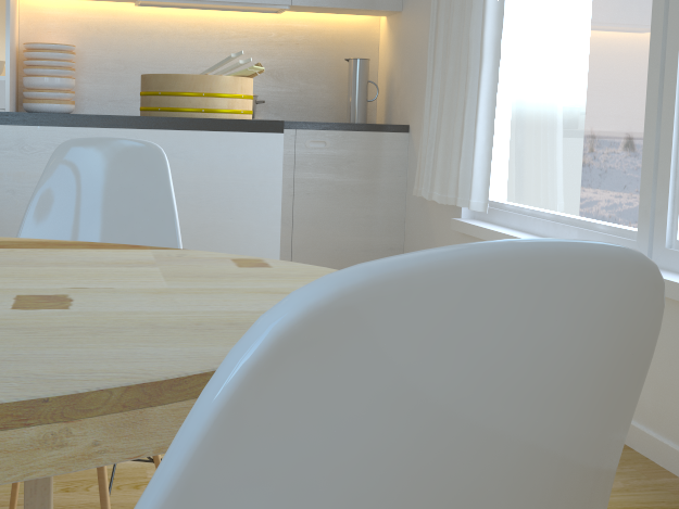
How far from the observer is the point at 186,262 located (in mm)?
1472

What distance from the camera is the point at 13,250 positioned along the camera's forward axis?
1.52 m

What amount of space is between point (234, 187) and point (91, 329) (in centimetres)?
202

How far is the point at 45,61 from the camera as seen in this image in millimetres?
4753

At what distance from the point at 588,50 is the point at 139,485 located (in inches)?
83.9

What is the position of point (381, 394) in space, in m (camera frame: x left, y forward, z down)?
(-0.02, 0.38, 0.05)

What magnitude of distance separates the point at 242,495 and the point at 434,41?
4.26 m

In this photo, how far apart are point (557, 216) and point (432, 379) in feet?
10.9

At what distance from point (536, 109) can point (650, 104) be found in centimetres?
83

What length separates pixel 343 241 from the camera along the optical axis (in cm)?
498

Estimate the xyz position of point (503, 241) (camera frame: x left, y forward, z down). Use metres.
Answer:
(-0.07, 0.41, -0.01)

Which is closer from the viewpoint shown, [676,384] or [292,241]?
[676,384]

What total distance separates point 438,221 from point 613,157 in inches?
54.9

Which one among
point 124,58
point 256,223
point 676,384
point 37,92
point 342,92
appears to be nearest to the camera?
point 676,384

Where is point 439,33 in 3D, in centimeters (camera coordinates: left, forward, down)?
(-45, 431, -99)

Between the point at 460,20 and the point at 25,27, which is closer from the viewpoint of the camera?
the point at 460,20

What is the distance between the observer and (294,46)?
536 centimetres

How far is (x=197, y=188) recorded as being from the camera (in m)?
2.95

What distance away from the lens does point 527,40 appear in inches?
153

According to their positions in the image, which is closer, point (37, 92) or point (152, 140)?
point (152, 140)

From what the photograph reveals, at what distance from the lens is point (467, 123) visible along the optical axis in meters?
3.96

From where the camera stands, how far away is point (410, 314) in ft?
1.23

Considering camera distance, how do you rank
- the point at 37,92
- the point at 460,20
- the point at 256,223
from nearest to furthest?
the point at 256,223
the point at 460,20
the point at 37,92
